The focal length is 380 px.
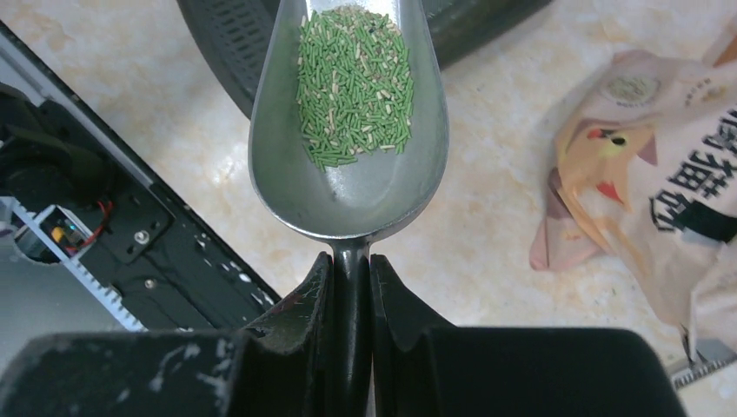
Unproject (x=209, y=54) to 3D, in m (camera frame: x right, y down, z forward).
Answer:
(-0.146, -0.144, 0.342)

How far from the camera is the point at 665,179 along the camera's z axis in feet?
0.81

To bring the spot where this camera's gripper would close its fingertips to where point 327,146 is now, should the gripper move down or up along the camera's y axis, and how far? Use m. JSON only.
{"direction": "up", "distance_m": 0.049}

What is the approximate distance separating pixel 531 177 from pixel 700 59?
0.23m

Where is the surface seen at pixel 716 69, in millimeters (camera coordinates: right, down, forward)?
(277, -113, 296)

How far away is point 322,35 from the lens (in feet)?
0.57

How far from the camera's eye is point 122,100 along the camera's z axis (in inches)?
16.48

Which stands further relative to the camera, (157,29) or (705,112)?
(157,29)

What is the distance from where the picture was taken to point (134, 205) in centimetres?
39.9

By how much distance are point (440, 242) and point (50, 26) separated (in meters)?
0.51

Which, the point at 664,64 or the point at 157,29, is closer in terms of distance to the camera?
the point at 664,64

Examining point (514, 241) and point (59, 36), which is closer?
point (514, 241)

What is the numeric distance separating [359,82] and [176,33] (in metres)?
0.36

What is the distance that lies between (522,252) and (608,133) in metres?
0.14

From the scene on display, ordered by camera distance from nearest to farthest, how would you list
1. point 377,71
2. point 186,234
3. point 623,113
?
point 377,71 → point 623,113 → point 186,234

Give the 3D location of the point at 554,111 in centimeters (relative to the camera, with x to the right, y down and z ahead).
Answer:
(20.0, -10.7, 40.3)

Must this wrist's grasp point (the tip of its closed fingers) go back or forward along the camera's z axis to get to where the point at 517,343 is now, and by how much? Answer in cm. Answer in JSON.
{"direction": "back", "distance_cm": 11.6}

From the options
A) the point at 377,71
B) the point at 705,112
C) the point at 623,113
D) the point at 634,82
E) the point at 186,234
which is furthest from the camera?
the point at 186,234

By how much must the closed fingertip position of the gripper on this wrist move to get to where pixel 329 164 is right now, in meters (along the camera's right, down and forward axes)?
(-0.013, -0.041, 0.014)

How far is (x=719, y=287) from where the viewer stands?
218 millimetres

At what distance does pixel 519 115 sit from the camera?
40.4 centimetres

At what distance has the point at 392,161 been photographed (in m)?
0.16

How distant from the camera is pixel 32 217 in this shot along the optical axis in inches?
16.06

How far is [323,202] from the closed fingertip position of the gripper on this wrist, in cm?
2.9

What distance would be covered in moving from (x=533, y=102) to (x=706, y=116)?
171 millimetres

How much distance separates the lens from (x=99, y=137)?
1.357 feet

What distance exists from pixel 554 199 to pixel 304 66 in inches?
11.53
